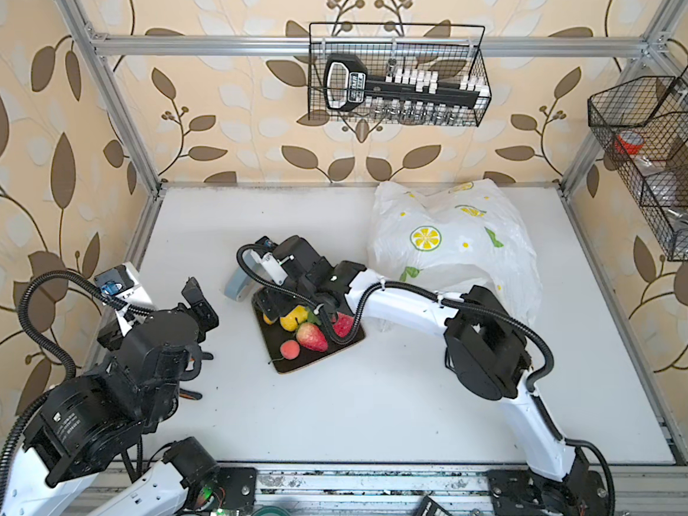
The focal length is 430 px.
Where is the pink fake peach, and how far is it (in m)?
(290, 349), 0.884 m
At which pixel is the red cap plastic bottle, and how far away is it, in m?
(657, 179), 0.714 m
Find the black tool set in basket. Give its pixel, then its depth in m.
(348, 87), 0.861 m
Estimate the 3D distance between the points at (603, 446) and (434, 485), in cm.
28.4
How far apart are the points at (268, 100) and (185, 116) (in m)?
0.223
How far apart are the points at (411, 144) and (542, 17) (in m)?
0.405
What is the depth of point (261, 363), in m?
0.901
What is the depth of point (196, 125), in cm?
111.5
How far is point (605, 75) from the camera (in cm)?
100.0
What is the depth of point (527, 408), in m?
0.586
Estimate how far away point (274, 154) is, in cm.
118.5
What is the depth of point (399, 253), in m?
0.929
